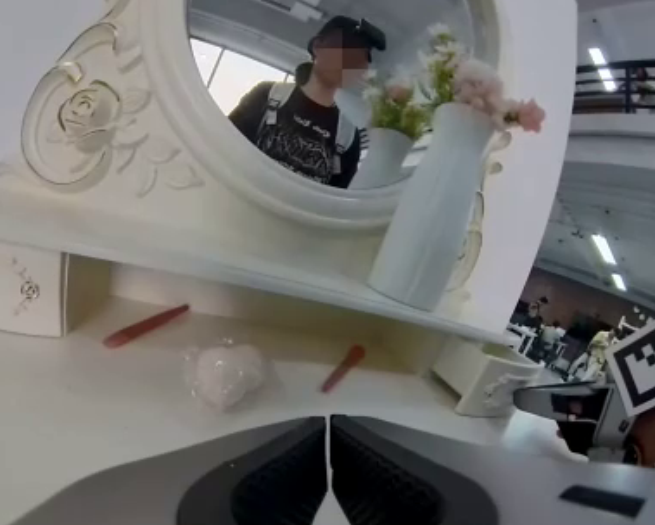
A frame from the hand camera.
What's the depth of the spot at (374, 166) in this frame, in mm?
It's 381mm away.
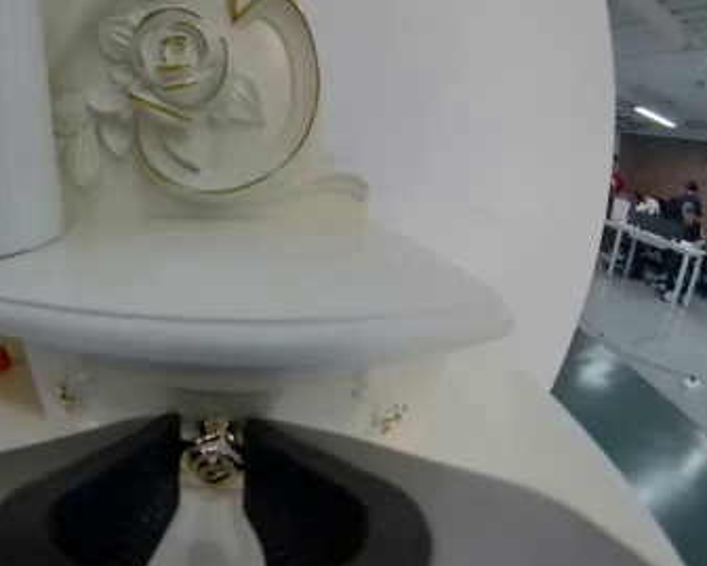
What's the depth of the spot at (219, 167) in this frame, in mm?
It's 171mm away.
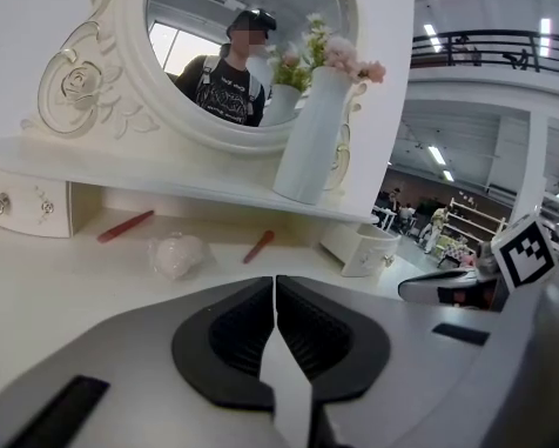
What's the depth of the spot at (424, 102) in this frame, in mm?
It's 1699mm away.
